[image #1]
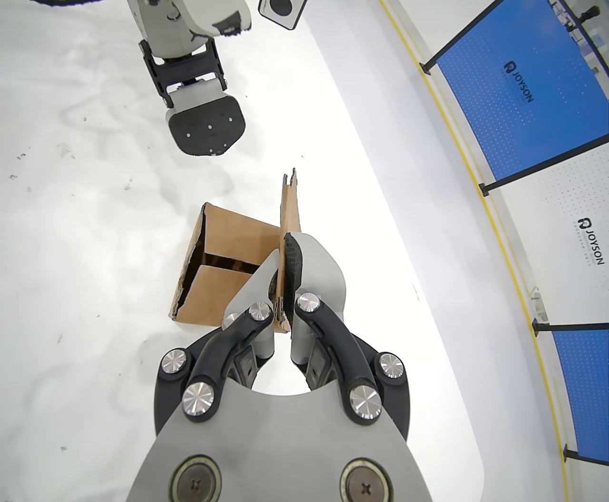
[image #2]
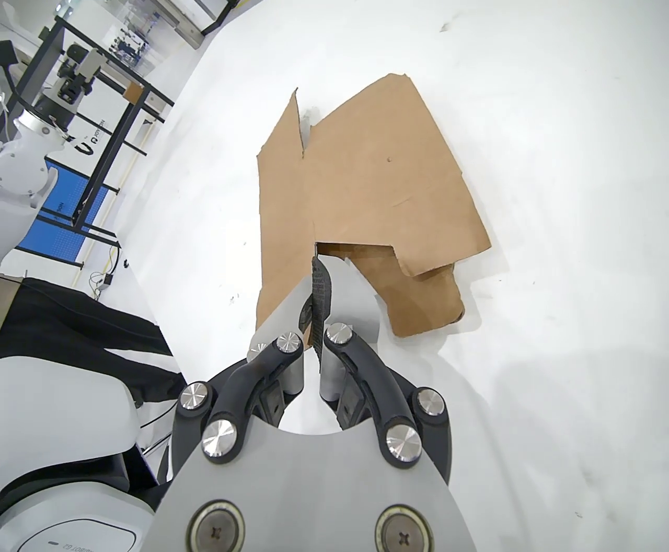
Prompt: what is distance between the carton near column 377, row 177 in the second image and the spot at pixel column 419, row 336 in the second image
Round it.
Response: 0.1 m

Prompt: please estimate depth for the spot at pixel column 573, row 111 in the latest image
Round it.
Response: 0.1 m

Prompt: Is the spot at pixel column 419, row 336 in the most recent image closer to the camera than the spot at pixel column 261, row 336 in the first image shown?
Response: No

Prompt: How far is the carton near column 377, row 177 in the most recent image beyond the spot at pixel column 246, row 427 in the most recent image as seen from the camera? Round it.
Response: 0.1 m

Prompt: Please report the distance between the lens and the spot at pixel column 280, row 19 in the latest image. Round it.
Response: 0.4 m

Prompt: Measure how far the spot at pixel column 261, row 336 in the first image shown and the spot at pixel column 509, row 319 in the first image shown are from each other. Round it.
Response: 2.5 m

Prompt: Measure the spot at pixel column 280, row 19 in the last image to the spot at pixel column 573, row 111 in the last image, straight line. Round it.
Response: 0.5 m

